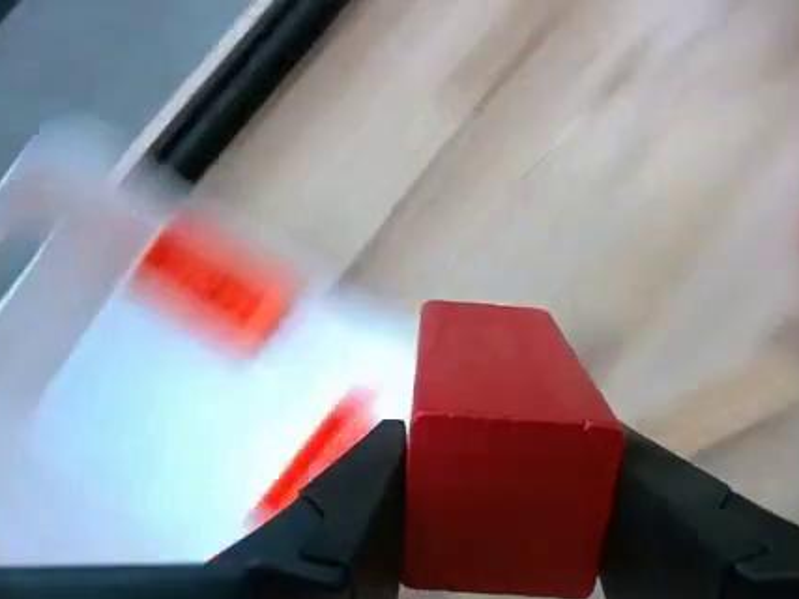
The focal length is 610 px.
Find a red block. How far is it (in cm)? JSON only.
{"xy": [517, 431], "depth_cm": 8.0}
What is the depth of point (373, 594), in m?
0.072
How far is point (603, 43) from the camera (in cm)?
31.2
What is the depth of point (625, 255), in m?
0.288
